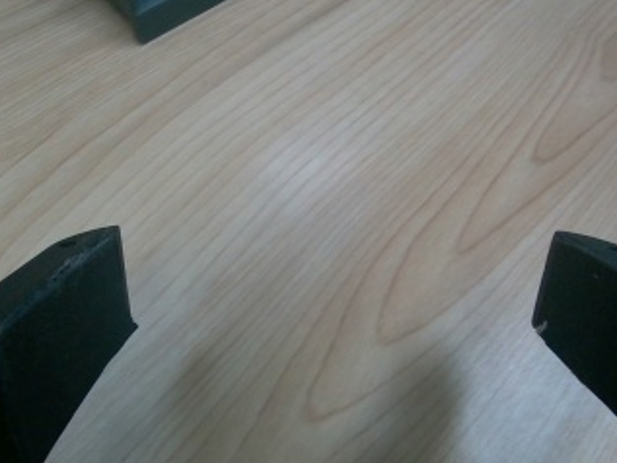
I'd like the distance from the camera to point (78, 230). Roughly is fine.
around 0.13 m
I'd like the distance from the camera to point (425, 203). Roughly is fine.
around 0.14 m
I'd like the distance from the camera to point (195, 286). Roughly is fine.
around 0.12 m
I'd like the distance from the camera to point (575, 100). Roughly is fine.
around 0.17 m
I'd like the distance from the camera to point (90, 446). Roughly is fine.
around 0.10 m
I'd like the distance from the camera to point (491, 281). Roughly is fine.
around 0.13 m
